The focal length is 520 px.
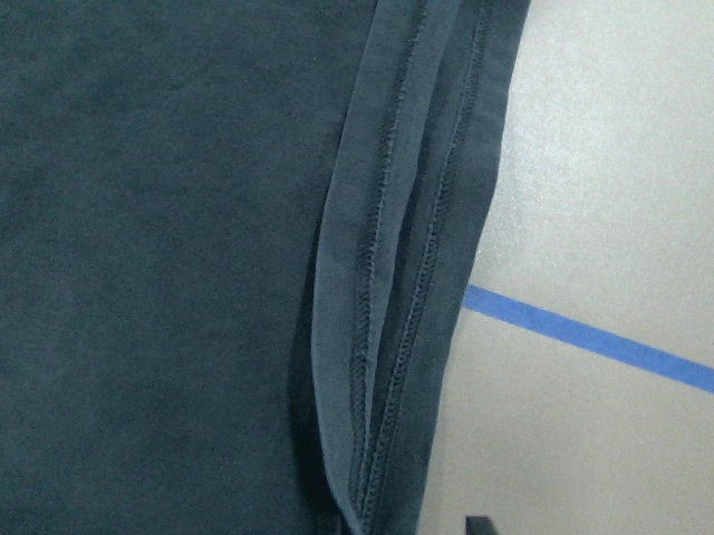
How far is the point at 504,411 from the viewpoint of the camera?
201mm

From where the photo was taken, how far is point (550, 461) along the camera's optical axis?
0.20 m

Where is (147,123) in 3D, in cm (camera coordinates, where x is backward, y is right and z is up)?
(-20.6, -8.4, 5.7)

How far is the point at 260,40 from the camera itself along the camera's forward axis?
0.22 metres

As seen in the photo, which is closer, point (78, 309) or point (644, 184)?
point (78, 309)

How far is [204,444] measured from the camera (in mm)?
176

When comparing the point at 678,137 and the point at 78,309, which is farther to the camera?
the point at 678,137

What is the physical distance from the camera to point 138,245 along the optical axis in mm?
193

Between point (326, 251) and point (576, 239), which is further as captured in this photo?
point (576, 239)

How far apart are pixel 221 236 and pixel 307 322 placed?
46 mm

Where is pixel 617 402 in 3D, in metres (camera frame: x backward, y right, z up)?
(-0.205, 0.103, -0.055)

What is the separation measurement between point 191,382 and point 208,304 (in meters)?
0.03

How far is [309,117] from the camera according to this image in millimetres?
211

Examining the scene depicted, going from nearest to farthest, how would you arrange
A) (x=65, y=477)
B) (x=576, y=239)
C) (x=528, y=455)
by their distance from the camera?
(x=65, y=477) → (x=528, y=455) → (x=576, y=239)

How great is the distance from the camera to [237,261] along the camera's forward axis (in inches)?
7.62

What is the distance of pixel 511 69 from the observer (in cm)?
23.1

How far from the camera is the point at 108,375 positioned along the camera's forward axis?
0.588ft

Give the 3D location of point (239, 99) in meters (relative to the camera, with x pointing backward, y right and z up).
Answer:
(-0.212, -0.049, 0.068)

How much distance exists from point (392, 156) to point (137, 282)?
10.8 cm

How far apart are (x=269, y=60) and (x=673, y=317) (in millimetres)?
200

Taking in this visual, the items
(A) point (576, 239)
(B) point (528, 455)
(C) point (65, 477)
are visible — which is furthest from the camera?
(A) point (576, 239)

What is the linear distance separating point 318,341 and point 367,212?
5.3 centimetres

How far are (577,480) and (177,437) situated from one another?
149 millimetres
